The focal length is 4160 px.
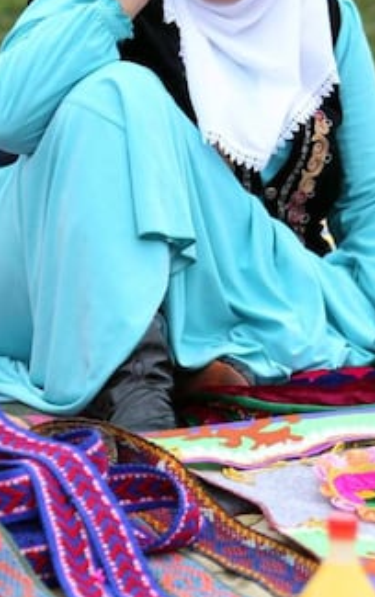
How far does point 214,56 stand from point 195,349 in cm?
69

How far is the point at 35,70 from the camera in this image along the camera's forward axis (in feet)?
28.3

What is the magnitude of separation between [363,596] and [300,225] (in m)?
4.58

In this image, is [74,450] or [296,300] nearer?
[74,450]

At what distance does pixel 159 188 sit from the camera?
856 cm

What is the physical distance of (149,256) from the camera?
339 inches

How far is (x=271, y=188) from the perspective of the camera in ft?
31.2

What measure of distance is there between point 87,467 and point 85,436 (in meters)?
0.51

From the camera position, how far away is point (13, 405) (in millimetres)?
8853

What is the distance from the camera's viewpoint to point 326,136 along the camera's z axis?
9.58 metres

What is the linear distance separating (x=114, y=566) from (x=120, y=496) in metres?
0.52

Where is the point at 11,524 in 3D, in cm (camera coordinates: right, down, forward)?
(-31, 39, 725)

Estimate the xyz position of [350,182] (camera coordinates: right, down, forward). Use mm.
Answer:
(383, -273, 9797)

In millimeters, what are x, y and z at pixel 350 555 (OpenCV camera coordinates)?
(203, 322, 5192)

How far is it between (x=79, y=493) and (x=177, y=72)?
210cm

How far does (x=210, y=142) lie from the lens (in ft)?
29.5

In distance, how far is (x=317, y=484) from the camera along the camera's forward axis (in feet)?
26.5

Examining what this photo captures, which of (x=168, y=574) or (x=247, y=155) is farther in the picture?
(x=247, y=155)

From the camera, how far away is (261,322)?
9.17m

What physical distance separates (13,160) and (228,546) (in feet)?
7.43
